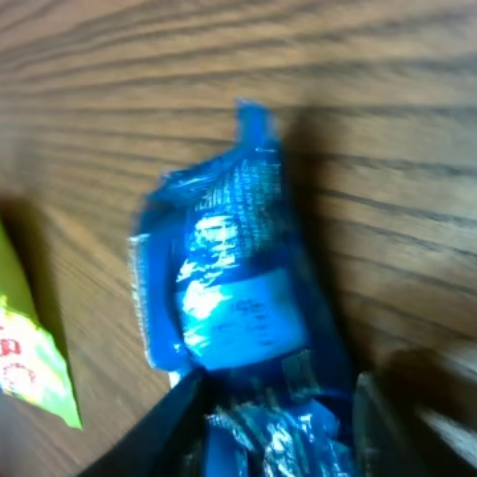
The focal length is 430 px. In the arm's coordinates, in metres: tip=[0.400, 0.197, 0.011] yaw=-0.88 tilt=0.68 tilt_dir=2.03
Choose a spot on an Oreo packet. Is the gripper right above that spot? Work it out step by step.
Oreo packet: at (233, 306)
Where the gripper would land: (280, 394)
Gap right in the image ≈ -0.006 m
Gap up in the image ≈ 0.022 m
Image right, in the arm's axes = (cos(yaw), sin(yaw)) = (cos(-0.88), sin(-0.88)) = (0.637, -0.771)
Image up, in the arm's axes = (-sin(yaw), cos(yaw)) = (0.771, 0.637)
Move = gap right · image right + gap up · image up = -0.006 · (0.637, -0.771) + 0.022 · (0.771, 0.637) = (0.013, 0.019) m
Target = tip + move = (0.400, 0.197) + (0.013, 0.019) = (0.413, 0.216) m
Length of the move = √(0.013² + 0.019²) = 0.023 m
Lined up (within 0.02 m)? 0.023 ≥ 0.02, so no
